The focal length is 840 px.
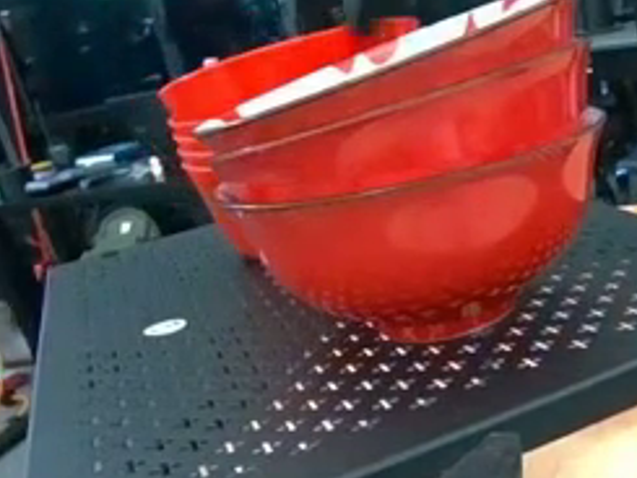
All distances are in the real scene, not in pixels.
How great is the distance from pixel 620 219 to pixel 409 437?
0.595 feet

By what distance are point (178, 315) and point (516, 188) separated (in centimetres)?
17.2

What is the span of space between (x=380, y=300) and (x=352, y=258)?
0.017 meters

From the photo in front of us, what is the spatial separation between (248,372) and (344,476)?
8.2 cm

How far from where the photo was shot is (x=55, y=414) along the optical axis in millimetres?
276

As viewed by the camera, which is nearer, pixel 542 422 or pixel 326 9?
pixel 542 422

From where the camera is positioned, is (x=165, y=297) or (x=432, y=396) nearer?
(x=432, y=396)

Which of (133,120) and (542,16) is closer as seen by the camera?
(542,16)

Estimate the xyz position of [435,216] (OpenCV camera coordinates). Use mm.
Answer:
(31, -6, 220)

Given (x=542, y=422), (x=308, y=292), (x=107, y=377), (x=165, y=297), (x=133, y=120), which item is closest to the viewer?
(x=542, y=422)

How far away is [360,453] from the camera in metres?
0.203

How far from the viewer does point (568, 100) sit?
0.738 feet

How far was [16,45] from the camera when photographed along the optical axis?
2.496 m

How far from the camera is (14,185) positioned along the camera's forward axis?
5.949ft

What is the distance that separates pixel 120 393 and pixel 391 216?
0.372 feet

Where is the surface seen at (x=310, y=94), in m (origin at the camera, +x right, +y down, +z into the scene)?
(-0.001, -0.034, 0.213)

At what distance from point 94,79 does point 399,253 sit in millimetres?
2393

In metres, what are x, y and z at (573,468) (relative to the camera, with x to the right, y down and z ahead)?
(0.140, 0.128, 0.443)

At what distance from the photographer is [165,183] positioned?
175.6 cm

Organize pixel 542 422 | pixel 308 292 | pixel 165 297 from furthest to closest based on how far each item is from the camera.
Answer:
pixel 165 297 > pixel 308 292 > pixel 542 422

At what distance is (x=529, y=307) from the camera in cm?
26.9

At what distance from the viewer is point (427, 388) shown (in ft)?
0.752

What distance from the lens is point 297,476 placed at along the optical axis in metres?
0.201
